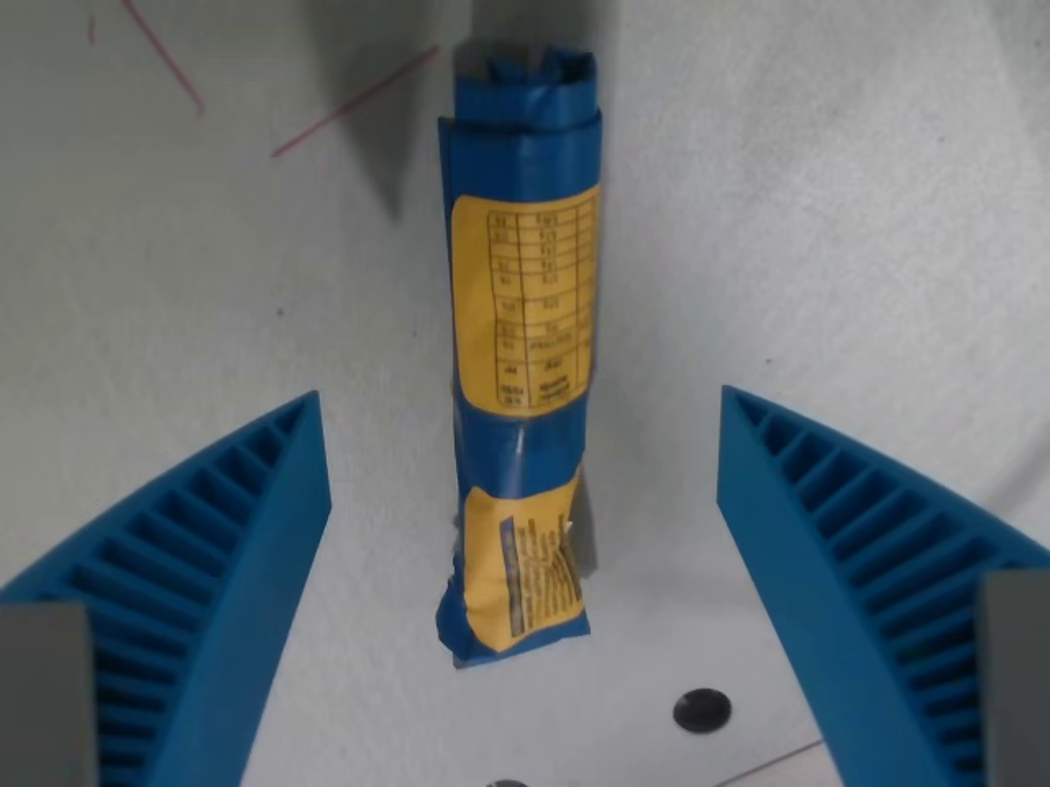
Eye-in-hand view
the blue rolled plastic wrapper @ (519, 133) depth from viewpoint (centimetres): 19.6
